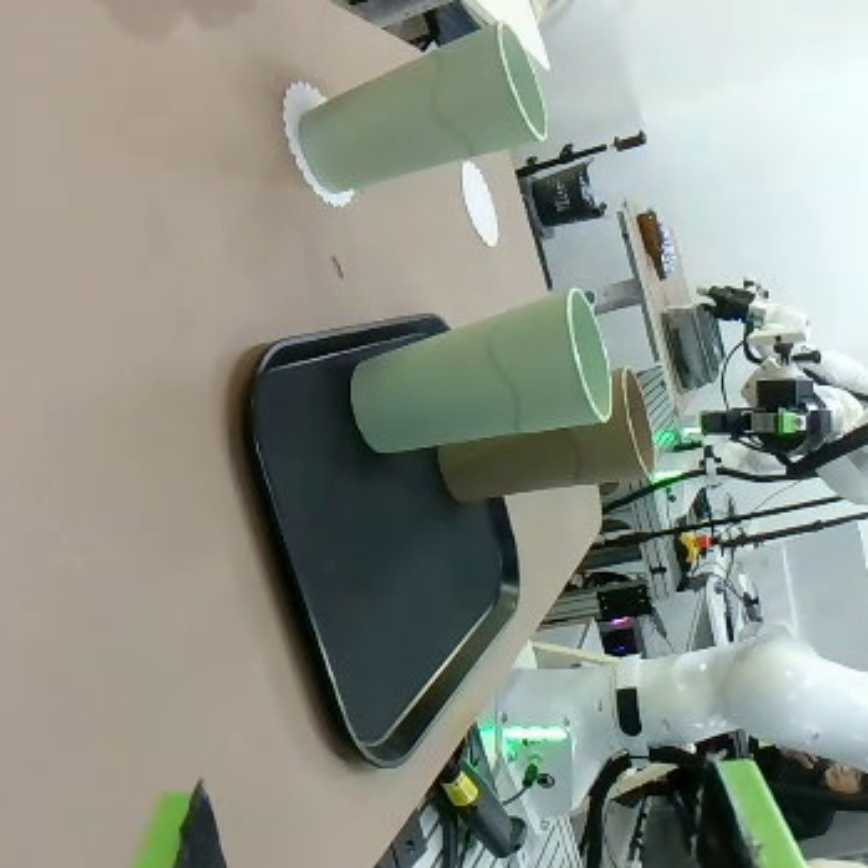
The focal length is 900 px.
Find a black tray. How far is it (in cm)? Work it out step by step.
Pixel: (401, 573)
Edge pixels: (327, 334), (446, 701)
Span in the image = √((446 − 327)² + (701 − 334)²) = 386 px
Physical span ≈ 26.2 cm
Distance from the camera = focal length × physical span / span in the image = 900 × 26.2 / 386 = 61.1 cm
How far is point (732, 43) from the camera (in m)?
3.09
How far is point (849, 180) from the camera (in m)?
3.15
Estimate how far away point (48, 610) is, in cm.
32.6
